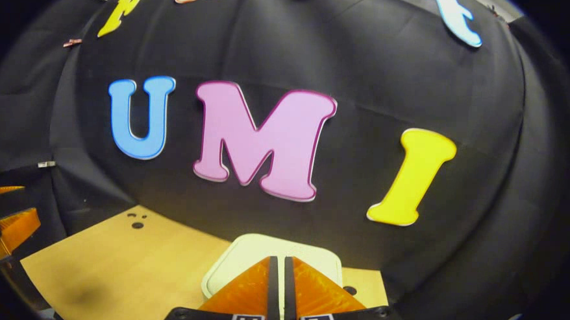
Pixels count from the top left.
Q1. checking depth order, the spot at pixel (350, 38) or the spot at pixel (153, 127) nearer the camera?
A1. Pretty sure it's the spot at pixel (350, 38).

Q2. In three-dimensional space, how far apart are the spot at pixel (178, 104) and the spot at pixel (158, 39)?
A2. It comes to 27.1 cm.

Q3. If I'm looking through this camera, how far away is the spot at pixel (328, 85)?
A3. Depth: 41.8 cm.

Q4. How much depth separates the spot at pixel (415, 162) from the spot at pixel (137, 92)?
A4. Close to 7.2 cm.

